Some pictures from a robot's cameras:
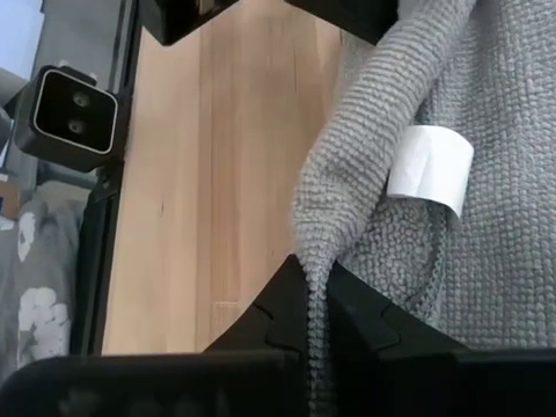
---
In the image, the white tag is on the right.
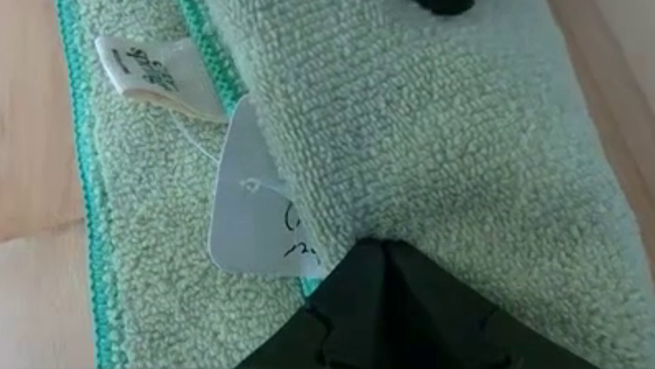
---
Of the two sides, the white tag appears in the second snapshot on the left.
